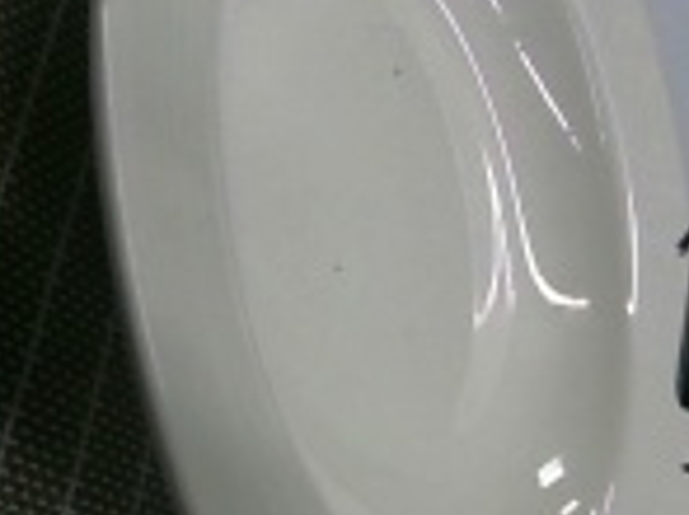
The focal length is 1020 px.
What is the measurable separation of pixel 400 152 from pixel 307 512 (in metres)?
0.098

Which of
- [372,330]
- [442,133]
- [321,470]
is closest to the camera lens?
[321,470]

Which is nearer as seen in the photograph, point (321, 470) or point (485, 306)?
point (321, 470)

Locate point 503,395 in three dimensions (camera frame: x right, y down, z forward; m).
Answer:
(0.034, 0.030, 0.230)

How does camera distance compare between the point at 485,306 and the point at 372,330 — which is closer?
the point at 372,330

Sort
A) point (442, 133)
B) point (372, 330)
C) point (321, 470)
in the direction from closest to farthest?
point (321, 470) → point (372, 330) → point (442, 133)

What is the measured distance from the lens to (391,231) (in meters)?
0.208

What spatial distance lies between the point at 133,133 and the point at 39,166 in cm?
3.7

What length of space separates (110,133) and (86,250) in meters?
0.045

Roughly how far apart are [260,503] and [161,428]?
0.023 metres

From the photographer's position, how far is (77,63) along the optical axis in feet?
0.481

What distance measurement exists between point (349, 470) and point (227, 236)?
6.7 cm

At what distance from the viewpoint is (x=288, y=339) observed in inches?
6.77

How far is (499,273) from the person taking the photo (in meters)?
0.241

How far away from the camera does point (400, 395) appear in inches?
7.90

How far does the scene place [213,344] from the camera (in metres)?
0.118

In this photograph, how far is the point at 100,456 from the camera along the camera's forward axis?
142 millimetres

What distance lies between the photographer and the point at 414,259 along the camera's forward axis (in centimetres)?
21.4

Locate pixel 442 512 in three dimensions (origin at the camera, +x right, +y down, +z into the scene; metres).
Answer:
(0.018, 0.048, 0.198)

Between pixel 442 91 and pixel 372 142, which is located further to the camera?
pixel 442 91

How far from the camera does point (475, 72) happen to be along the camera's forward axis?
0.240 metres

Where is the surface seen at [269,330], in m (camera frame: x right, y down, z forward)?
(-0.013, 0.012, 0.168)
